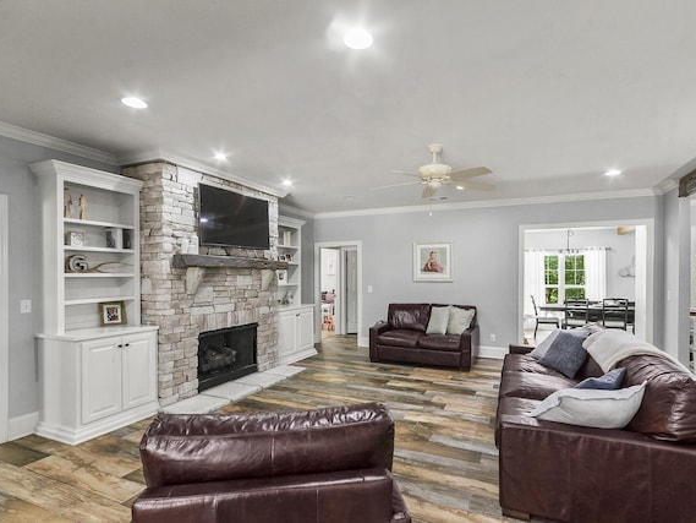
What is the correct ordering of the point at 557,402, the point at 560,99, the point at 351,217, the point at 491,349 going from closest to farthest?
the point at 557,402 → the point at 560,99 → the point at 491,349 → the point at 351,217

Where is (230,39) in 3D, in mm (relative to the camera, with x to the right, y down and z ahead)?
(-603, -1144, 2000)

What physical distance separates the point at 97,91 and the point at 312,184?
291 cm

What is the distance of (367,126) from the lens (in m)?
3.19

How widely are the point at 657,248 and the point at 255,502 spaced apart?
6246mm

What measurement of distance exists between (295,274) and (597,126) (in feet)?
16.6

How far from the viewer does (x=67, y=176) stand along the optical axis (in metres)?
3.50

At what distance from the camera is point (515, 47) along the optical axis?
1999 millimetres

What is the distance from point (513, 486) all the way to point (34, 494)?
302 centimetres

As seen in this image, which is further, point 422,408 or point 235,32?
point 422,408

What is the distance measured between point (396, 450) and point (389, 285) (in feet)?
13.9

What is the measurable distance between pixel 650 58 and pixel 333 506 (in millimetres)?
2701

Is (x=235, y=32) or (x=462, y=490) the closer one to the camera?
(x=235, y=32)

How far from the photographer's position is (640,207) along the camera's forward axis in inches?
210

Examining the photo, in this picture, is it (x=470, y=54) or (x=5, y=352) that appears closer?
(x=470, y=54)

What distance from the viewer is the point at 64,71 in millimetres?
2398

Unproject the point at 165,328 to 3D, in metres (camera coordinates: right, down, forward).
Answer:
(-1.89, 0.70, 4.05)

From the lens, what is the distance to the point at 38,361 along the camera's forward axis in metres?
3.55

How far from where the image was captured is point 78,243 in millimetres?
3725

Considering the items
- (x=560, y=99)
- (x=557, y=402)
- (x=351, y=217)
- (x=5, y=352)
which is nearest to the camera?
(x=557, y=402)

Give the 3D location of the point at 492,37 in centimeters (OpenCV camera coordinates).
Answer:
(74, -115, 192)

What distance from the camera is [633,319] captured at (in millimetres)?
7094

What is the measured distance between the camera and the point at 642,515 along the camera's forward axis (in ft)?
6.27
